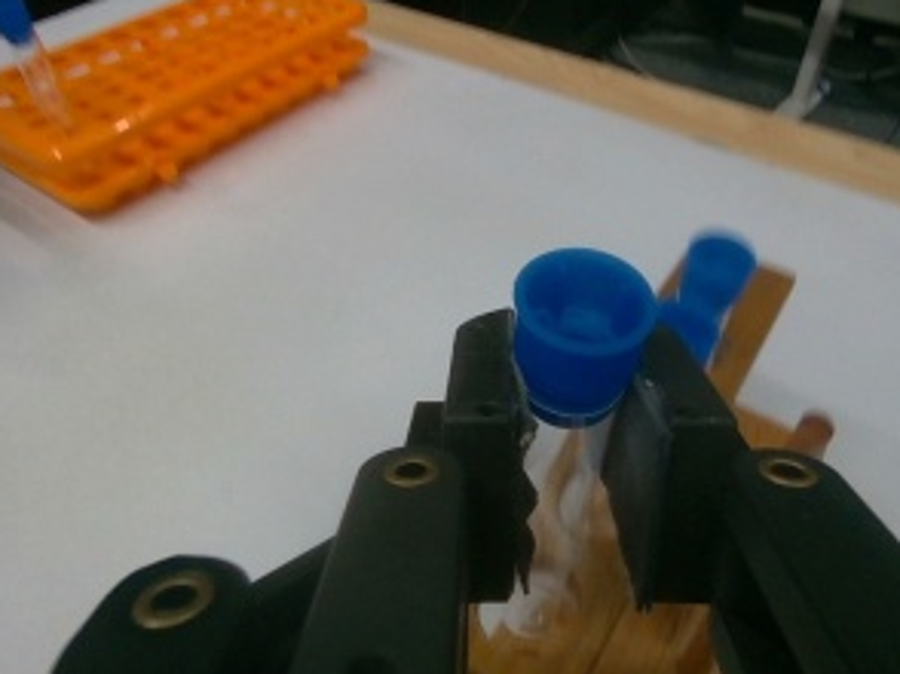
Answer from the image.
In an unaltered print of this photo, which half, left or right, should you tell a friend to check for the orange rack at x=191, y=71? left
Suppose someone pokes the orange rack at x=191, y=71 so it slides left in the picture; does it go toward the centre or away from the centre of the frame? away from the centre
